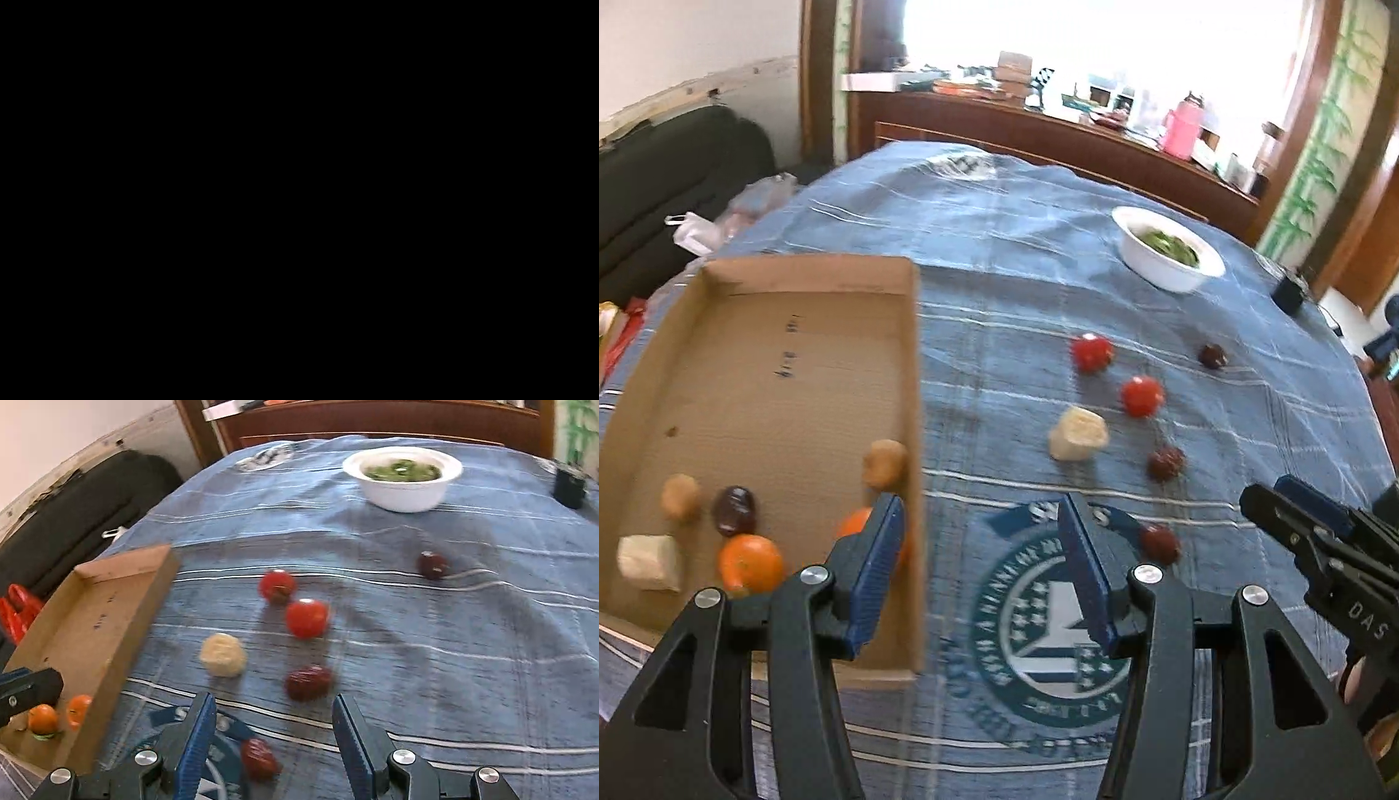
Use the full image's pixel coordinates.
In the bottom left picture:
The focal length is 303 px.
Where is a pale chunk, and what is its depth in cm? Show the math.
Pixel: (221, 654)
Edge pixels: (200, 650), (246, 661)
Size in pixels = √((246 − 200)² + (661 − 650)²) = 47 px
Real size ≈ 3.7 cm
Depth = focal length × real size ÷ size in pixels = 303 × 3.7 ÷ 47 = 23.9 cm
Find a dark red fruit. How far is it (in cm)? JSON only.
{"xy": [261, 759], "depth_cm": 16.9}
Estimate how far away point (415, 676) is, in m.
0.190
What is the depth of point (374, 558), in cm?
28.2
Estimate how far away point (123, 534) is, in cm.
51.9
